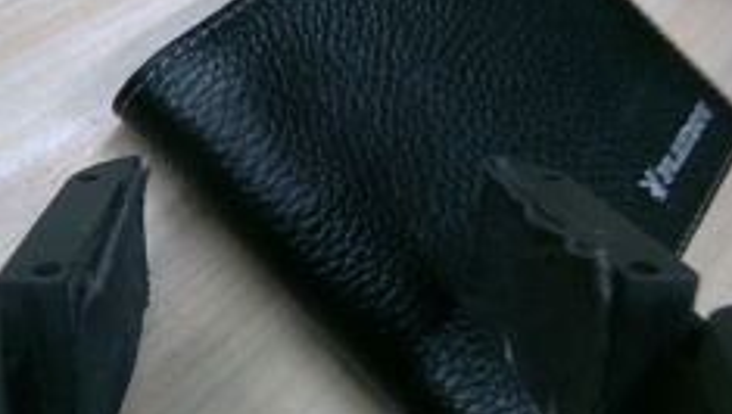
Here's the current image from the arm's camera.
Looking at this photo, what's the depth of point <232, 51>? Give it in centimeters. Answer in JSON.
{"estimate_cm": 11.3}
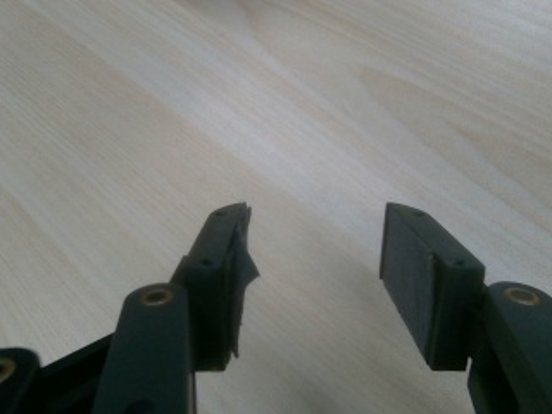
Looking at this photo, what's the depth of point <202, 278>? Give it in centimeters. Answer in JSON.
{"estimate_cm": 7.3}
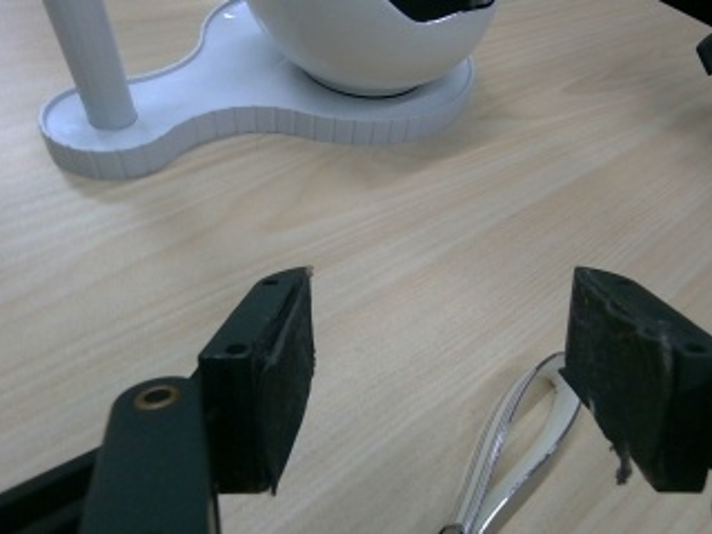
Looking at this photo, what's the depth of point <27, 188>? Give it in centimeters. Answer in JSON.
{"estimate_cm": 21.6}
